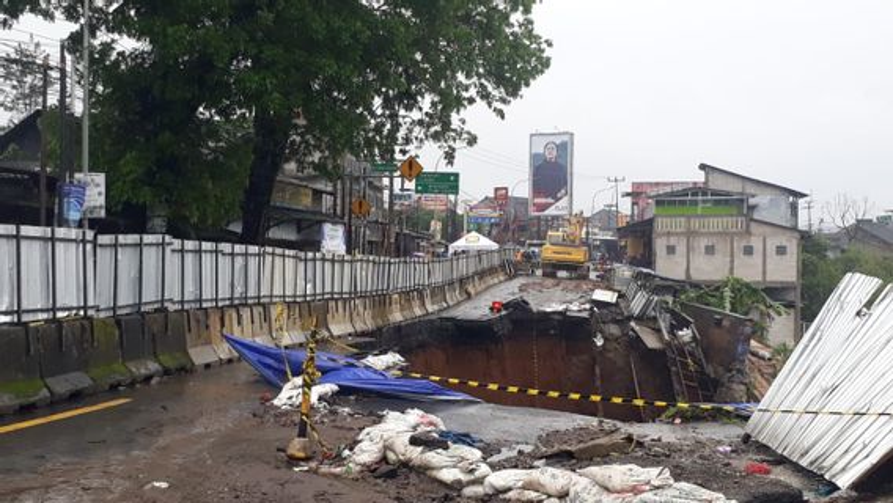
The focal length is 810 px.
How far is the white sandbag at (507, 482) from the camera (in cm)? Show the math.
Opposite edges: (482, 483), (531, 473)
Actual size ≈ 39.8 cm
Apparent size = sqrt((531 - 482)^2 + (483 - 473)^2) = 50 px
Distance from the camera = focal length * actual size / apparent size = 810 * 39.8 / 50 = 644.8 cm
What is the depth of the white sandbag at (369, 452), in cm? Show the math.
Opposite edges: (351, 454), (384, 454)
Actual size ≈ 29.9 cm
Apparent size = 384 - 351 = 33 px
Distance from the camera = focal length * actual size / apparent size = 810 * 29.9 / 33 = 733.9 cm
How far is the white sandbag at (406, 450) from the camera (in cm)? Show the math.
Opposite edges: (385, 449), (422, 449)
Actual size ≈ 33.8 cm
Apparent size = 422 - 385 = 37 px
Distance from the camera = focal length * actual size / apparent size = 810 * 33.8 / 37 = 739.9 cm
